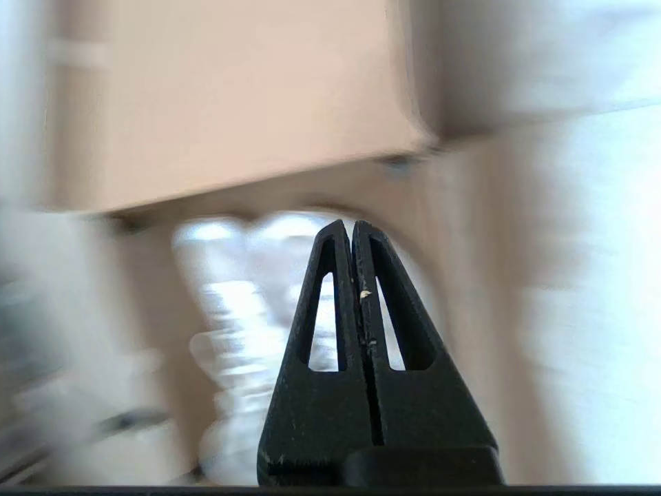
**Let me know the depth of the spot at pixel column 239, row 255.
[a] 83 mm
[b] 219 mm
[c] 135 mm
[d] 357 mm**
d

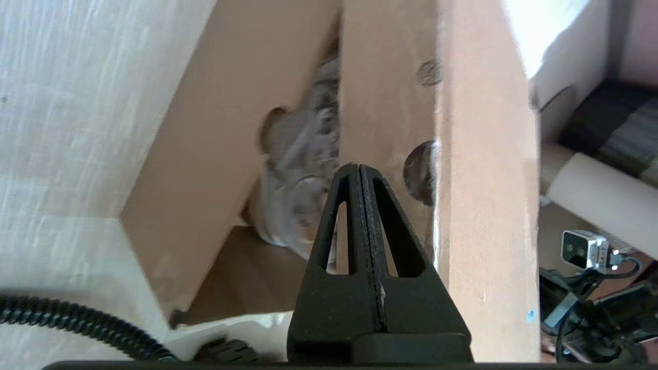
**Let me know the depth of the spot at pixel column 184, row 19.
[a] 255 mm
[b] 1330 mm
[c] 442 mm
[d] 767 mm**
a

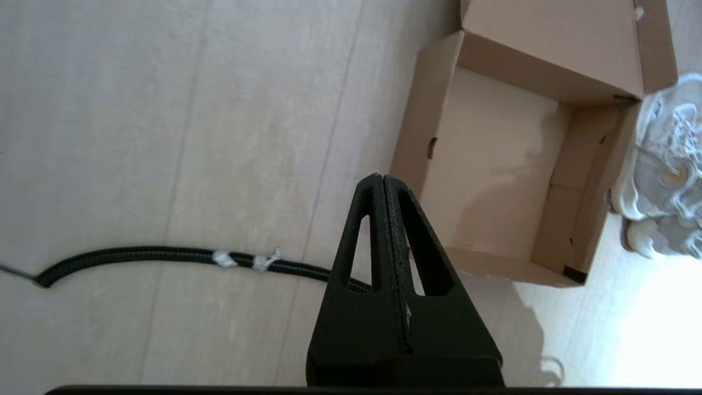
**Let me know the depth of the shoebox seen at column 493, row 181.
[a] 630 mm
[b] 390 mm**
a

